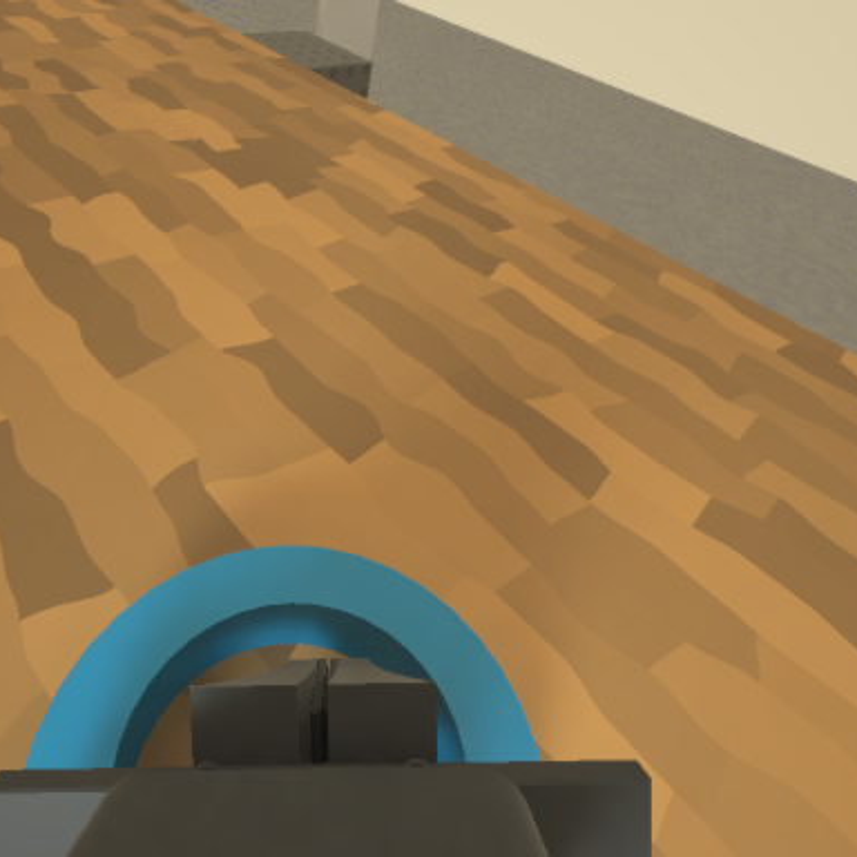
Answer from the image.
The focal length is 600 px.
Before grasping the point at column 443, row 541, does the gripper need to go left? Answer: No
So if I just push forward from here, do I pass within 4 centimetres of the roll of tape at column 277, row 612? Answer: Yes
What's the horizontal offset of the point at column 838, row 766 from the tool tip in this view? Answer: Right 14.2 centimetres
